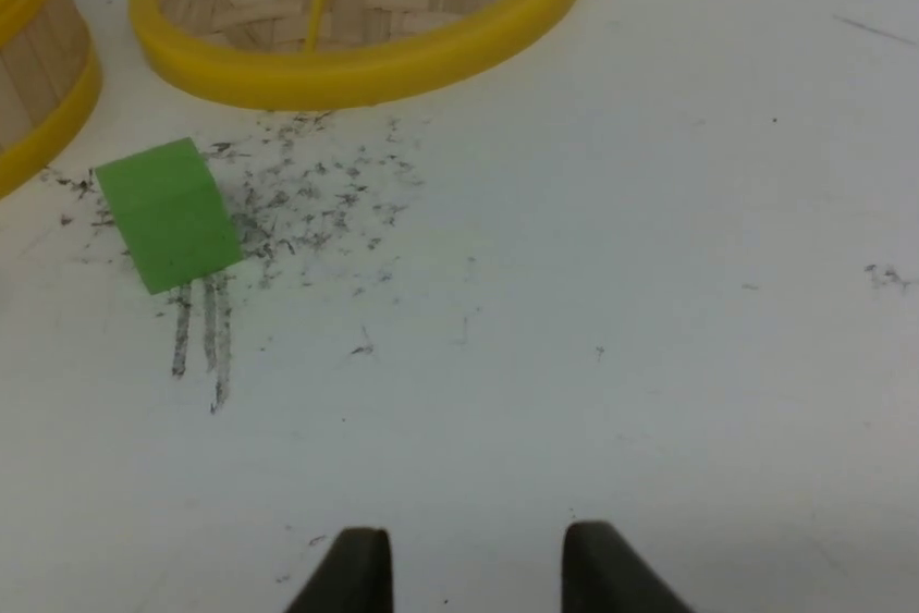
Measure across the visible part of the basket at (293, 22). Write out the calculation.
Physical size: about 19.5 cm
Edges: (132, 21), (558, 21)
Size in the image = 558 - 132 = 426 px
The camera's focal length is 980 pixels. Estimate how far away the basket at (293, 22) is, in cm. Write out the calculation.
Distance = focal length * physical size / size in the image = 980 * 19.5 / 426 = 44.9 cm
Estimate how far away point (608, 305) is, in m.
0.307
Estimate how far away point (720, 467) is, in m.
0.257
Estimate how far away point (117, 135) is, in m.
0.422
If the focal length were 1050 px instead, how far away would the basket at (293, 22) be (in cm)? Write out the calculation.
Distance = focal length * physical size / size in the image = 1050 * 19.5 / 426 = 48.1 cm
